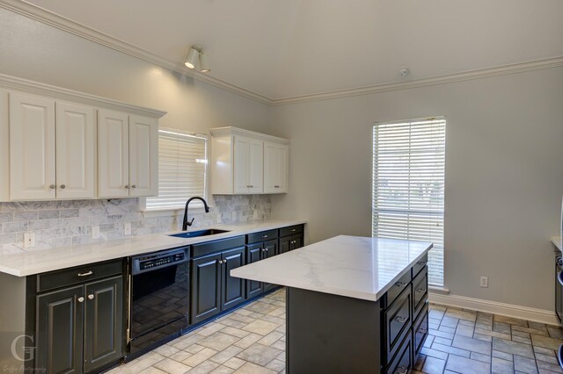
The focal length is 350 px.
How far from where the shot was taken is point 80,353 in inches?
95.4

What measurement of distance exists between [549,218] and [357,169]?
2.20 metres

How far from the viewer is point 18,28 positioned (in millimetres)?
2660

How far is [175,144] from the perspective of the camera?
156 inches

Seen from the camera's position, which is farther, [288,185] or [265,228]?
[288,185]

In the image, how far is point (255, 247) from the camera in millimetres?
4215

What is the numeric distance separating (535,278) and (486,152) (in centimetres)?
147

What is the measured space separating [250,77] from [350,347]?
149 inches

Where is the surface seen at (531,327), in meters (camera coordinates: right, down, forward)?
(2.55, 1.44, 3.53)

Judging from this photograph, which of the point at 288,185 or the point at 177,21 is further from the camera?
the point at 288,185

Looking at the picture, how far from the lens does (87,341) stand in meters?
2.47

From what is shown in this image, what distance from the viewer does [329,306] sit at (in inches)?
77.2

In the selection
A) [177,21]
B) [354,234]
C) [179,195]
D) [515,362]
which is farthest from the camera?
[354,234]

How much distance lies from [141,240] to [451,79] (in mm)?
3889

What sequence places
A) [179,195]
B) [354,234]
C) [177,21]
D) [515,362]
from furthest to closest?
[354,234] > [179,195] > [177,21] > [515,362]

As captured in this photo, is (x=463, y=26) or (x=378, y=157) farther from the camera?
(x=378, y=157)

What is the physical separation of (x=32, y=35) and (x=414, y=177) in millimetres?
4205

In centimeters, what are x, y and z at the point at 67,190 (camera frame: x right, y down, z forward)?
(-163, 3, 263)

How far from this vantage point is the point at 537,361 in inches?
112

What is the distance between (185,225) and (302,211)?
199cm

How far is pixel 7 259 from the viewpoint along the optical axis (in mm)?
2406

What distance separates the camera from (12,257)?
8.10 feet

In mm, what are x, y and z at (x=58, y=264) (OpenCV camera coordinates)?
(-1472, 514, 2283)
